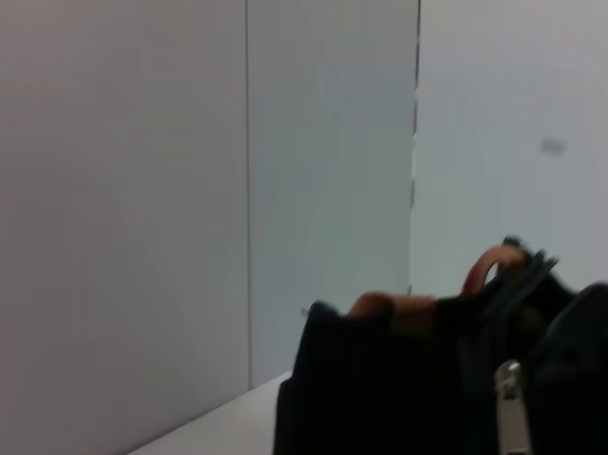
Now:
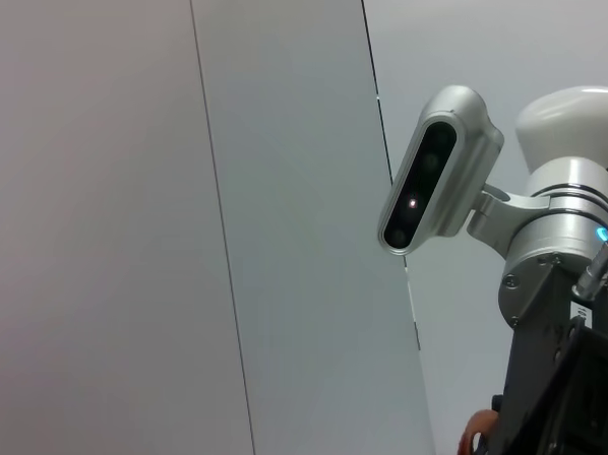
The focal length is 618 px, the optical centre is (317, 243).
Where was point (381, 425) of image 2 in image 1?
[364, 267]
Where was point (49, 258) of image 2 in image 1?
[71, 28]
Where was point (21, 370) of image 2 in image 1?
[37, 139]
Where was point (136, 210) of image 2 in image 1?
out of view
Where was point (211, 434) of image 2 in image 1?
[212, 242]
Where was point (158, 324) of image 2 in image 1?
[172, 124]
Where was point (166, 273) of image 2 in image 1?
[185, 73]
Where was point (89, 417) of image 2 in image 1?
[100, 201]
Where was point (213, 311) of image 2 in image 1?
[226, 123]
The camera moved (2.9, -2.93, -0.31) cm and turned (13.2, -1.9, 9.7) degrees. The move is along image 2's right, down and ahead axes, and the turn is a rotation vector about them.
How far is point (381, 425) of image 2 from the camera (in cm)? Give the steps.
In image 1: (364, 267)
Lens distortion: small
Without the rotation = (364, 267) rotated by (-13.2, 1.9, -9.7) degrees = (403, 403)
Parallax in x = 403 - 381 = 22 px
Pixels from centre = 403 - 317 = 86 px
Depth = (focal length · move right - pixels from centre · move ahead) / parallax = (618 · 2.9 - 86 · (-0.31)) / 22 = (1792.2 - (-26.66)) / 22 = 1818.86 / 22 = 82.7 cm
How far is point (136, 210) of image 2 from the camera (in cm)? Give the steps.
In image 1: out of view, so can't triangulate
Depth ≈ 56.0 cm
